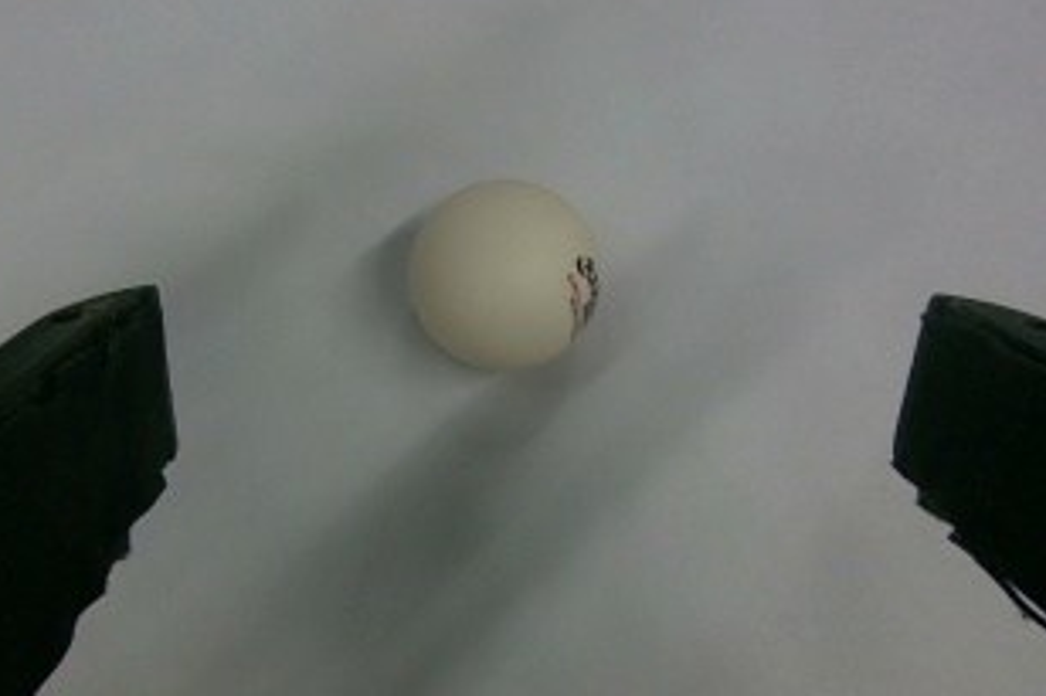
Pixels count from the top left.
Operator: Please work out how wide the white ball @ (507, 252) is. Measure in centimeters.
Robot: About 3.6 centimetres
